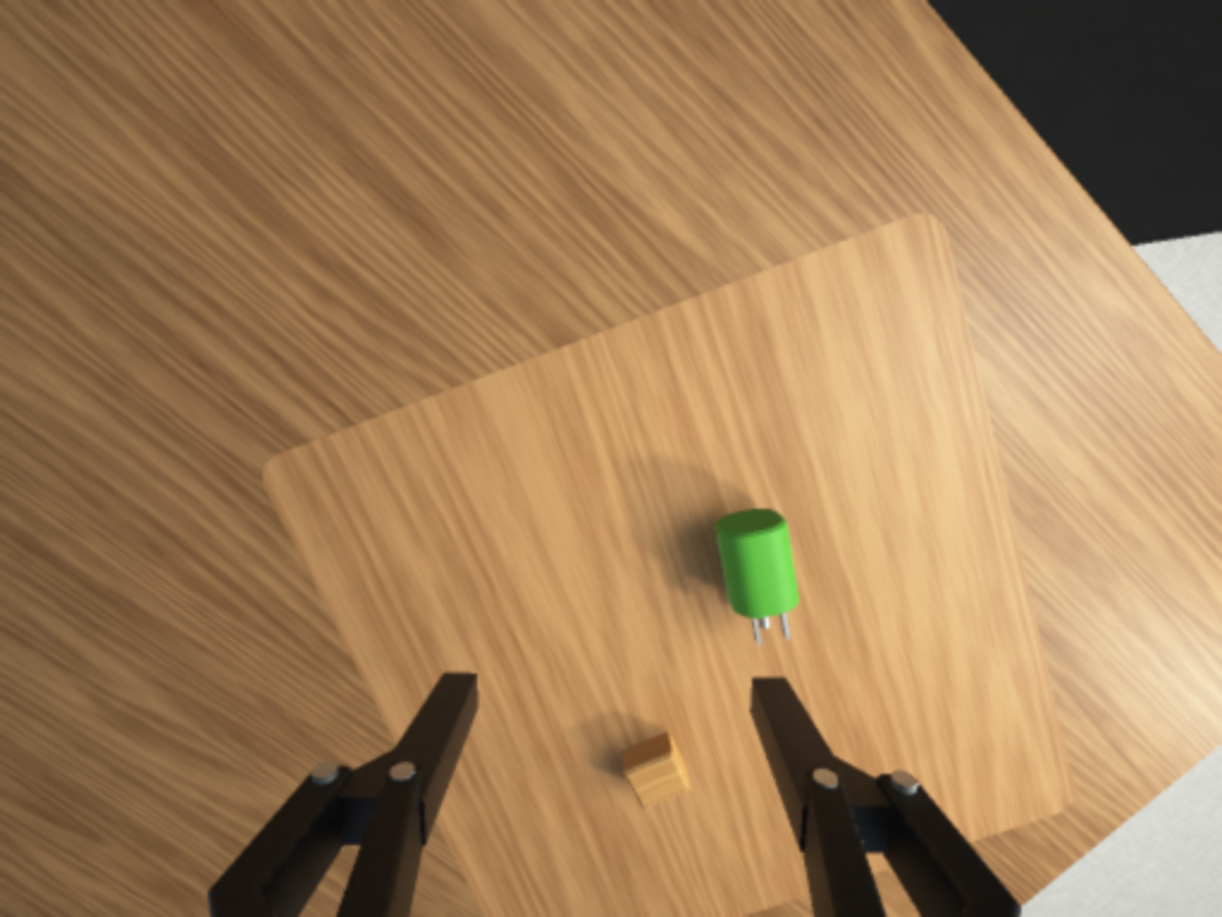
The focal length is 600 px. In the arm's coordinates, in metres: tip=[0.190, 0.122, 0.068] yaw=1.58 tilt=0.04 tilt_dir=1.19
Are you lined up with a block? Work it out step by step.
Block: pixel (655, 770)
Spot straight below the gripper: (605, 539)
Offset right in the picture ≈ 0.024 m
Offset up in the picture ≈ -0.106 m
Picture right, in the arm's axes = (cos(yaw), sin(yaw)) = (cos(1.58), sin(1.58)) = (-0.009, 1.000)
Picture up, in the arm's axes = (-sin(yaw), cos(yaw)) = (-1.000, -0.009)
Move = offset right * picture right + offset up * picture up = 0.024 * (-0.009, 1.000) + (-0.106) * (-1.000, -0.009) = (0.106, 0.025) m
Goal = tip + move = (0.190, 0.122) + (0.106, 0.025) = (0.296, 0.147) m
Length of the move = sqrt(0.106^2 + 0.025^2) = 0.109 m
Lined up (within 0.02 m)? 0.109 >= 0.02, so no
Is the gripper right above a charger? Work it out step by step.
Charger: pixel (757, 567)
Spot straight below the gripper: (605, 539)
Offset right in the picture ≈ 0.062 m
Offset up in the picture ≈ -0.001 m
Picture right, in the arm's axes = (cos(yaw), sin(yaw)) = (cos(1.58), sin(1.58)) = (-0.009, 1.000)
Picture up, in the arm's axes = (-sin(yaw), cos(yaw)) = (-1.000, -0.009)
Move = offset right * picture right + offset up * picture up = 0.062 * (-0.009, 1.000) + (-0.001) * (-1.000, -0.009) = (0.000, 0.062) m
Goal = tip + move = (0.190, 0.122) + (0.000, 0.062) = (0.190, 0.184) m
Length of the move = sqrt(0.000^2 + 0.062^2) = 0.062 m
Lined up (within 0.02 m)? 0.062 >= 0.02, so no
